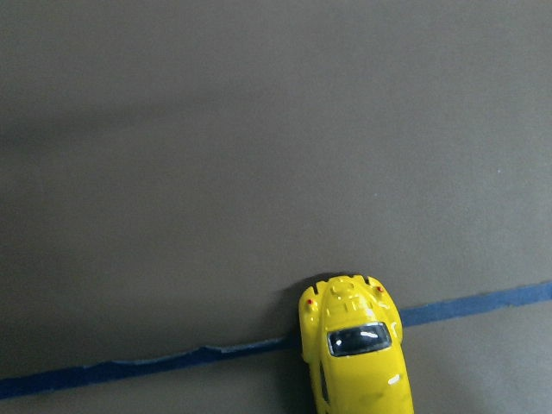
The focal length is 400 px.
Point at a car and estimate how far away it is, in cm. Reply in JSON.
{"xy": [349, 318], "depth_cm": 17.0}
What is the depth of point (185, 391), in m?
0.20
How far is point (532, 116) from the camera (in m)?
0.20
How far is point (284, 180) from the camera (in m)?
0.19
